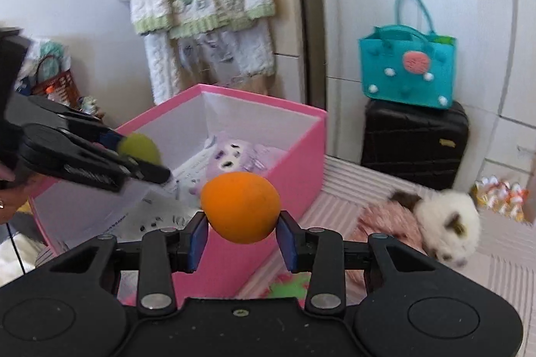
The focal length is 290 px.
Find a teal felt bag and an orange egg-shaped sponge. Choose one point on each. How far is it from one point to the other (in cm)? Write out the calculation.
Teal felt bag: at (407, 65), depth ≈ 68.7 cm
Orange egg-shaped sponge: at (239, 204), depth ≈ 13.2 cm
Gap across the image ≈ 54.8 cm
Depth gap = 68.7 − 13.2 = 55.5 cm
Total distance = √(gap across the image² + depth gap²) = √(54.8² + 55.5²) = 78.0 cm
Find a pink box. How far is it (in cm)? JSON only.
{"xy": [66, 209], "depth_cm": 29.3}
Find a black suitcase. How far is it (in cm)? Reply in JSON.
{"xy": [413, 143], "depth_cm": 76.5}
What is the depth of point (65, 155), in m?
0.165
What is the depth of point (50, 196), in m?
0.272
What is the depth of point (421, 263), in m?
0.067
